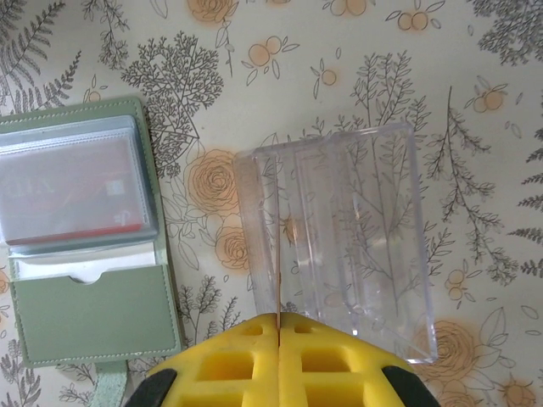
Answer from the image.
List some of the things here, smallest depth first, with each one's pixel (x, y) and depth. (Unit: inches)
clear plastic tray: [83, 185], 7.5 in
green card wallet: [82, 227], 7.6 in
clear plastic tray: [343, 210], 7.8 in

